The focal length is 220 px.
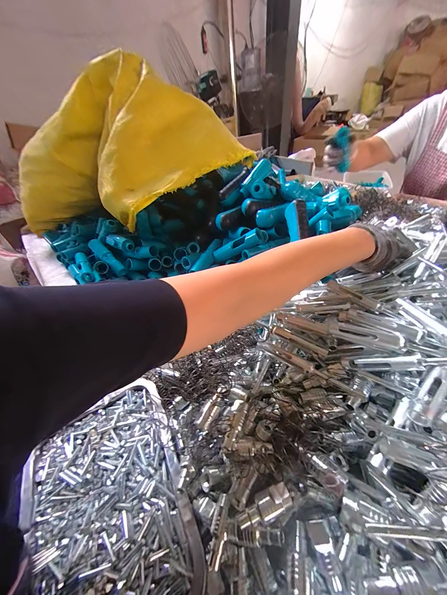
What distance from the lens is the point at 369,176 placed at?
6.665 ft

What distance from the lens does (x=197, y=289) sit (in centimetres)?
19.9

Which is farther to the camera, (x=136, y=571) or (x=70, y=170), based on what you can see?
(x=70, y=170)

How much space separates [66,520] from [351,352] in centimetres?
38.9

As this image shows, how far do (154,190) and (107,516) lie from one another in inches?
21.21

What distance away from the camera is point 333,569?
0.566ft

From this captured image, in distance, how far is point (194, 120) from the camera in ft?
1.787

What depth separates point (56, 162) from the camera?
1.890ft

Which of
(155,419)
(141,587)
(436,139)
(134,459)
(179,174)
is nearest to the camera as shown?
(141,587)

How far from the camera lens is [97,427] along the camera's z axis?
0.317 metres

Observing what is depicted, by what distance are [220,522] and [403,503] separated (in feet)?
0.538

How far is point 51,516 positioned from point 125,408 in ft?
0.415

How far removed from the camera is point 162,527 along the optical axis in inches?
9.17

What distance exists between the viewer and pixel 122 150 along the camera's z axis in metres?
0.477

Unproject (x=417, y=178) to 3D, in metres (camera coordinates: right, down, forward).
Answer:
(0.738, -0.453, 0.817)

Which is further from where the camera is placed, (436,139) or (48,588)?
(436,139)

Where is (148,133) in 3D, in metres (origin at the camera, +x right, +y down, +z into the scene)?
(-0.171, -0.375, 0.492)

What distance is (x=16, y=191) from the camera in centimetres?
187.1

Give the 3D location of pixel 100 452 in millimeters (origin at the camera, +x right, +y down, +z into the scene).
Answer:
(-167, 212, 293)

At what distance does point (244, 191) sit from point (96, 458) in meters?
0.560

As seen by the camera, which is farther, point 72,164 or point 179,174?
point 72,164

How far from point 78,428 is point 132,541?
0.165 metres

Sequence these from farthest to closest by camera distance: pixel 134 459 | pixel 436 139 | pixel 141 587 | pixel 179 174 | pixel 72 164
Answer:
pixel 436 139, pixel 72 164, pixel 179 174, pixel 134 459, pixel 141 587
